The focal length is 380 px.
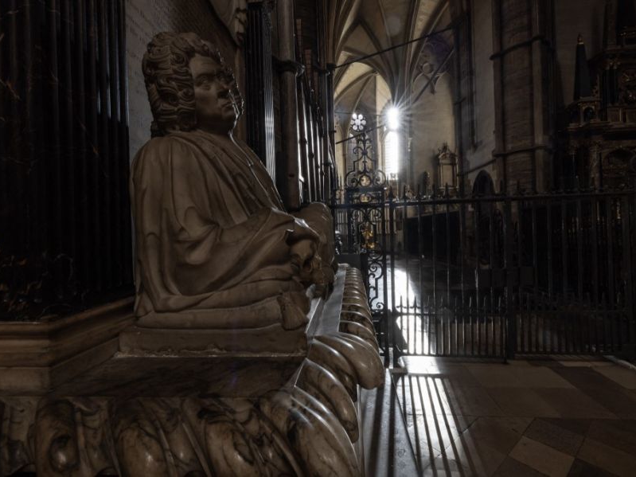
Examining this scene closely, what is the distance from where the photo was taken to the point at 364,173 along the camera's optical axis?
255 inches

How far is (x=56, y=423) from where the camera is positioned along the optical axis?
896 mm

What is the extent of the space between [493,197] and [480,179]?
29.4 ft

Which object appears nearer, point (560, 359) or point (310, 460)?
point (310, 460)

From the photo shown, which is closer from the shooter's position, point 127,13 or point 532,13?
point 127,13

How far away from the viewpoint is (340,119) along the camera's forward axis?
95.4ft

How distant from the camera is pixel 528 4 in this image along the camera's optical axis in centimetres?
918

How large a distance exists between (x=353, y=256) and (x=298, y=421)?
383 cm

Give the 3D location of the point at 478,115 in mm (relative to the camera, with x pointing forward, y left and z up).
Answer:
(12668, -5383, 4129)

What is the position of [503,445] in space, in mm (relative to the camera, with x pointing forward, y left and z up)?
(2378, -1167, -1303)

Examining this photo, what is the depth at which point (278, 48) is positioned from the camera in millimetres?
5624

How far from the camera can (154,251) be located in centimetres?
129

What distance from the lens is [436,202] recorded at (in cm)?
440

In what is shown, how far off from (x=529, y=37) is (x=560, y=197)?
6971 mm

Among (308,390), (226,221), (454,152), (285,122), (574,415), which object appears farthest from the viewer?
(454,152)

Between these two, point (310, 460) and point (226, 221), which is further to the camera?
point (226, 221)

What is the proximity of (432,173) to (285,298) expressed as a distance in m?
17.9

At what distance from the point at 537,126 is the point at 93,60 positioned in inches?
393

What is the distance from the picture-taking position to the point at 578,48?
28.4 feet

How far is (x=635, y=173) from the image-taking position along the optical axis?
13.9 feet

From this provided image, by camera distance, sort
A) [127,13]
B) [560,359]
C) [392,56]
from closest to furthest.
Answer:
[127,13], [560,359], [392,56]

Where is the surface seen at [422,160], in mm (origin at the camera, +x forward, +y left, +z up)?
(18314, -5036, 3765)

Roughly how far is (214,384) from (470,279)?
28.5 feet
